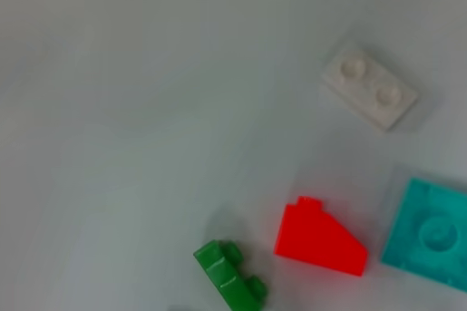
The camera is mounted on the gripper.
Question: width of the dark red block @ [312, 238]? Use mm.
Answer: 19

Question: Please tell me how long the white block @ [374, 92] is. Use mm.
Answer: 33

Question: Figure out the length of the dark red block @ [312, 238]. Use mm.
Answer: 29

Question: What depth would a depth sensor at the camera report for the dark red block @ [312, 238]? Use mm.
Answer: 201

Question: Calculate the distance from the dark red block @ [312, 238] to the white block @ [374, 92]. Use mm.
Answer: 58

